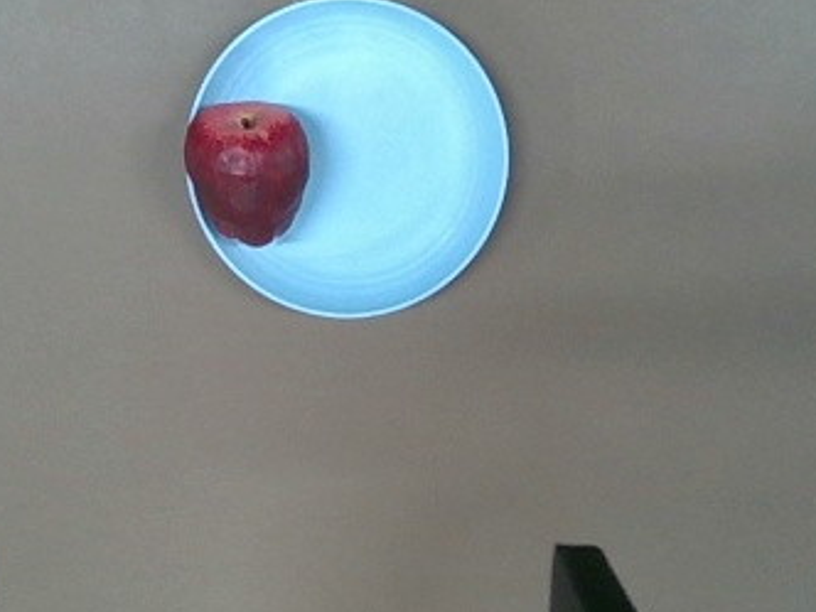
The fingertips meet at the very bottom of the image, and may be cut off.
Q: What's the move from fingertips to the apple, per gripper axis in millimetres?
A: left: 35 mm, then up: 70 mm, then forward: 391 mm
